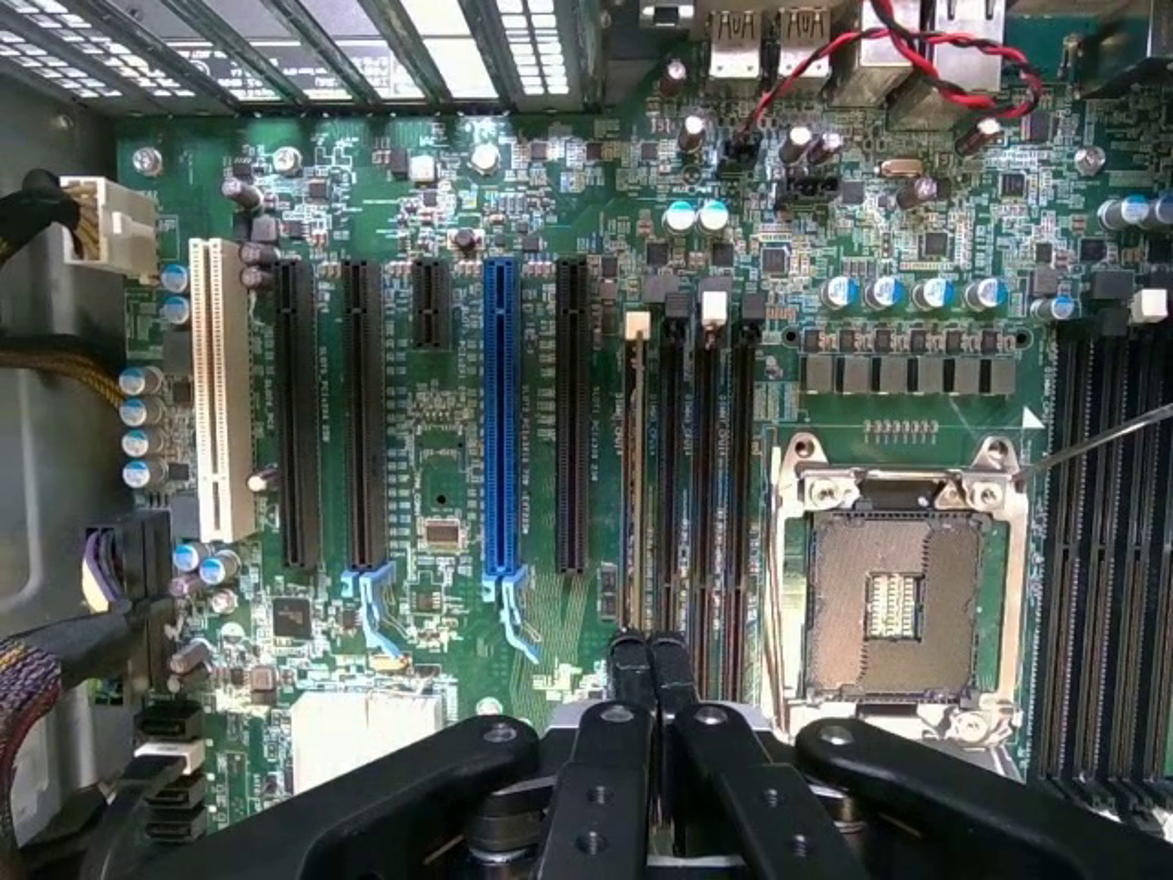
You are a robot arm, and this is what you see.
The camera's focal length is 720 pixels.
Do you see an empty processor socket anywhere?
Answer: yep
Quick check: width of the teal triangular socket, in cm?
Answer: There isn't a teal triangular socket in this view.
